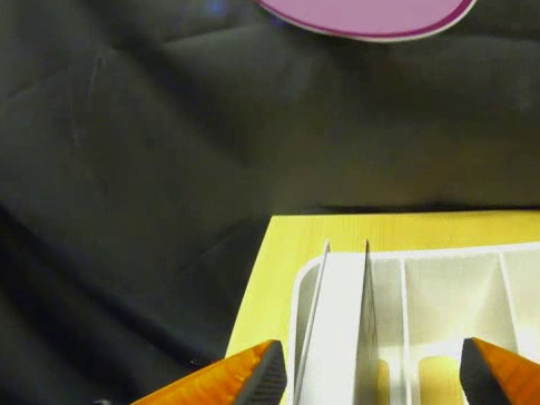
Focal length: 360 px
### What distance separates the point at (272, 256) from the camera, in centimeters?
49.4 cm

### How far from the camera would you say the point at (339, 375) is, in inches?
6.1 in

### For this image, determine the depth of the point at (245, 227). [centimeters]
53.7 cm

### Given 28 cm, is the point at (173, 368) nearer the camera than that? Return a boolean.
false

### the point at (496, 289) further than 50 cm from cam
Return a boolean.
false

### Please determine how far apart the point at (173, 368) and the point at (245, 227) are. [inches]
11.9 in

